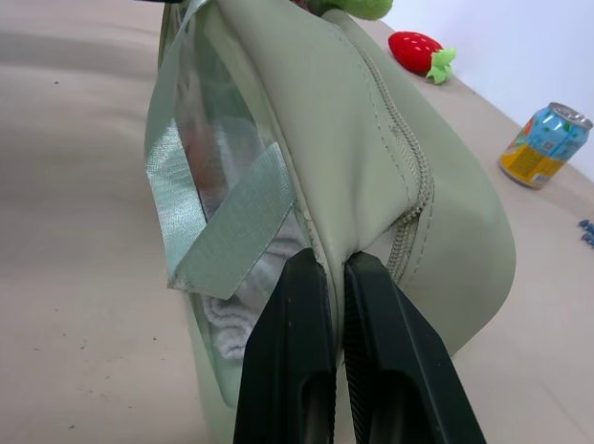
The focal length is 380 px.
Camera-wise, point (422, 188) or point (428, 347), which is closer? point (428, 347)
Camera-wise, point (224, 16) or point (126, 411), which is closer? point (224, 16)
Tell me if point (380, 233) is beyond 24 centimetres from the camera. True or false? false
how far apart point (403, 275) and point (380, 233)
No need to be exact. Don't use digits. two centimetres
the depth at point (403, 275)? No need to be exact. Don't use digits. eleven centimetres
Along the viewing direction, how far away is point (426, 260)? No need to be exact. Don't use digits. eleven centimetres
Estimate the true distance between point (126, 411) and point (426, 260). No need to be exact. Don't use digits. fifteen centimetres
